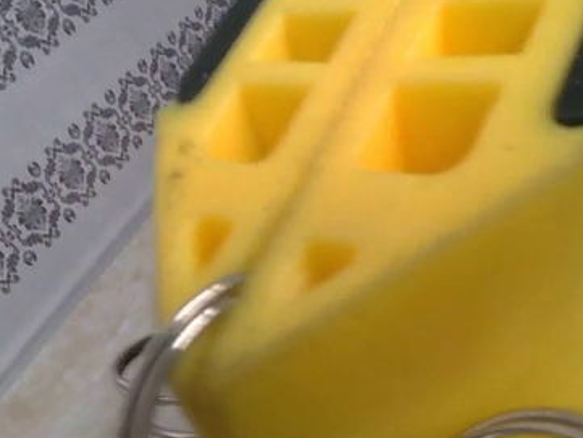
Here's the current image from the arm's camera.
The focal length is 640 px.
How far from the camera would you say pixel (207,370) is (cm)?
4.9 centimeters

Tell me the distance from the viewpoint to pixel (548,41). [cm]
5.3 centimeters

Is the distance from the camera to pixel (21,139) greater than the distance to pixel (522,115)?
Yep

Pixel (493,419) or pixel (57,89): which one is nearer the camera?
Pixel (493,419)

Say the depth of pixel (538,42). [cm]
5.3 centimeters

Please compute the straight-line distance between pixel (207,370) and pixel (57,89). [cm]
63.3 centimeters

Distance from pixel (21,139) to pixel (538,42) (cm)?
60.9 centimeters

